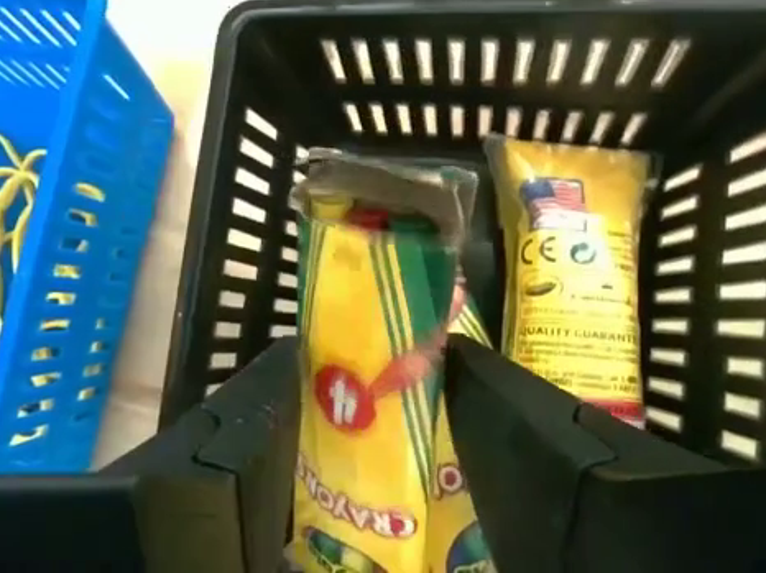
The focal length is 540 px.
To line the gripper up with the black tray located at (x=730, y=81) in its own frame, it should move 0.065 meters right and 0.055 meters up.
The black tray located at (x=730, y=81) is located 0.086 meters from the end effector's fingertips.
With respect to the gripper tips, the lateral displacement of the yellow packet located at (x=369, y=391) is 0.004 meters left.
